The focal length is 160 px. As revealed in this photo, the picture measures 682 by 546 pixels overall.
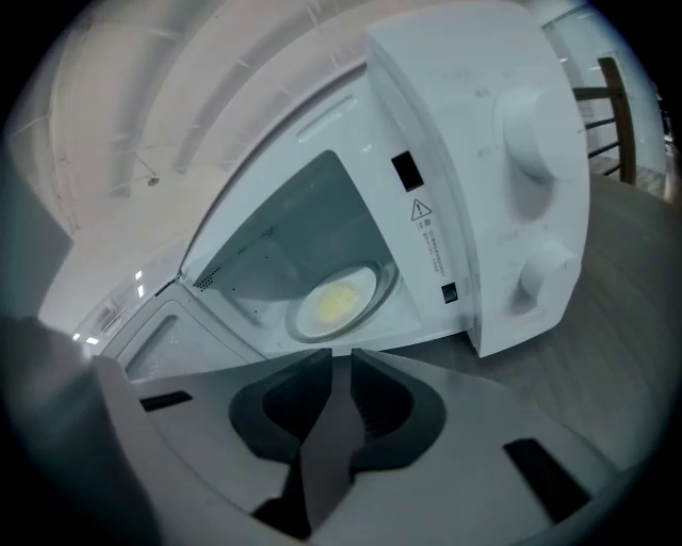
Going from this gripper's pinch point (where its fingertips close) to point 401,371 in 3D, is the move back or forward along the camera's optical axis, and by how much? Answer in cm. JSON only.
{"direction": "back", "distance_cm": 4.4}

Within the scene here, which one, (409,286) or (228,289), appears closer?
(409,286)

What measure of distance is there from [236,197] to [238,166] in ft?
0.09

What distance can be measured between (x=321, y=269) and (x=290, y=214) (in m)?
0.17

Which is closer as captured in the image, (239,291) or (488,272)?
(488,272)

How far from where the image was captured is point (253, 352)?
0.906ft

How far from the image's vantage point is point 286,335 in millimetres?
287

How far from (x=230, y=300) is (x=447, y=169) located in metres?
0.35

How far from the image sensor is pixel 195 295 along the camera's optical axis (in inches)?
8.57

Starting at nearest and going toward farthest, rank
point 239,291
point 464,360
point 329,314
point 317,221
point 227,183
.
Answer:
point 227,183, point 464,360, point 329,314, point 239,291, point 317,221

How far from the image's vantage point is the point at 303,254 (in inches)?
17.92

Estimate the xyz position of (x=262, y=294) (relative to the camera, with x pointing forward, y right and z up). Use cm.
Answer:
(35.6, -17.9, -5.1)

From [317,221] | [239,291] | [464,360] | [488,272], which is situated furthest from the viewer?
[317,221]

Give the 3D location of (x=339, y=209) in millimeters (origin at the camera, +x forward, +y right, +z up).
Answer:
(358, 1, 146)

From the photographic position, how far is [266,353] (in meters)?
0.28

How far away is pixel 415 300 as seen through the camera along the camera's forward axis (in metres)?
0.14

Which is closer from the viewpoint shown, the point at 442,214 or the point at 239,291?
the point at 442,214

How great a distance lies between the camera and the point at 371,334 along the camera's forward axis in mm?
195

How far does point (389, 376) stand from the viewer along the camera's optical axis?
6.1 cm

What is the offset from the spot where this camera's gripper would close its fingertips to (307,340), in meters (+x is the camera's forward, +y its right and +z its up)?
(0.131, -0.042, -0.052)

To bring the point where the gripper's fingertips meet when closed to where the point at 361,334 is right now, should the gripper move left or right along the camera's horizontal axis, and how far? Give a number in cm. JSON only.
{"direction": "right", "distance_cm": 3.7}

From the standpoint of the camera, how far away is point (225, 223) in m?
0.13

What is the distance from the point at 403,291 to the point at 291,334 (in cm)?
20.1

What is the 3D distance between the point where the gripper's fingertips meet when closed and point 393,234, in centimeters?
9.3

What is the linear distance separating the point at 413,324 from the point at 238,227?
20.6cm

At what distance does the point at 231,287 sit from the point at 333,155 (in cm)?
30.2

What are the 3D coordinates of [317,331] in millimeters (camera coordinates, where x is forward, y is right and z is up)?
(242, -34, -91)
